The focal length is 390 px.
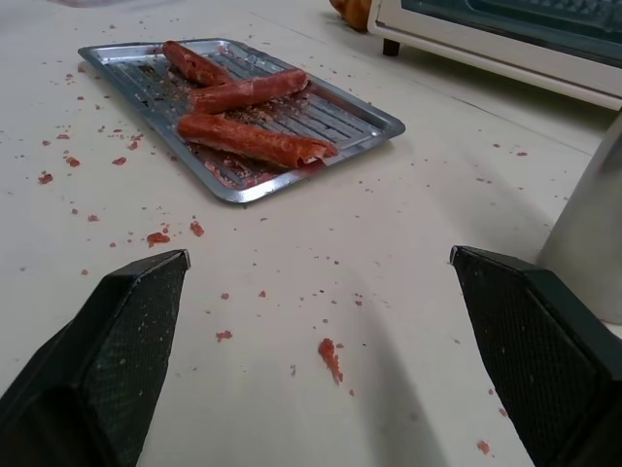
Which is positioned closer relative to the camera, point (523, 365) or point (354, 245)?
point (523, 365)

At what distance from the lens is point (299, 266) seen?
0.593ft

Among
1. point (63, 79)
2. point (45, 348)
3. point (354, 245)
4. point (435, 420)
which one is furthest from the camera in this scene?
point (63, 79)

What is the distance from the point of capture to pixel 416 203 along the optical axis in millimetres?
232

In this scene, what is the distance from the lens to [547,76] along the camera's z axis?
0.353 metres

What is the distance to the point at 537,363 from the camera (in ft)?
0.224

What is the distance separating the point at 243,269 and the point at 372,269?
6.1cm

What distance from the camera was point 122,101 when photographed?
0.943 ft

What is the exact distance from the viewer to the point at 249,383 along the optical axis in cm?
13.2

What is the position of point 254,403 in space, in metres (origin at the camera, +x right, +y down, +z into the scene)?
(-0.017, 0.057, 0.127)

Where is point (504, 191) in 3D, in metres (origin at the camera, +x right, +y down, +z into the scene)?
(0.132, -0.028, 0.251)

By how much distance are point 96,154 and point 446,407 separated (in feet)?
0.754

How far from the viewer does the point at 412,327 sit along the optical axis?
6.27 inches

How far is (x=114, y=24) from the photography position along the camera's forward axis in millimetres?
430

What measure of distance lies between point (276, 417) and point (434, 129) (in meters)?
0.261

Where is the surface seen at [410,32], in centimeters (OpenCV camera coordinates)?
(11.1, -21.2, 40.1)

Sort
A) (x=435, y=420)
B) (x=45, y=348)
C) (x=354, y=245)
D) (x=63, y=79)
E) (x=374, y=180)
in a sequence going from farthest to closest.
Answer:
(x=63, y=79) > (x=374, y=180) > (x=354, y=245) > (x=435, y=420) > (x=45, y=348)

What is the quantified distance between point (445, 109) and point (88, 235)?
30.2 centimetres

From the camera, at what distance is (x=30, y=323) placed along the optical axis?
0.464ft

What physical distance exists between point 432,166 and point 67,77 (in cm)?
29.5

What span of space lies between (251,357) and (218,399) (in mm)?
19

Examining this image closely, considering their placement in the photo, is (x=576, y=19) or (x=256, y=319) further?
(x=576, y=19)

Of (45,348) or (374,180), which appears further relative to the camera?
(374,180)
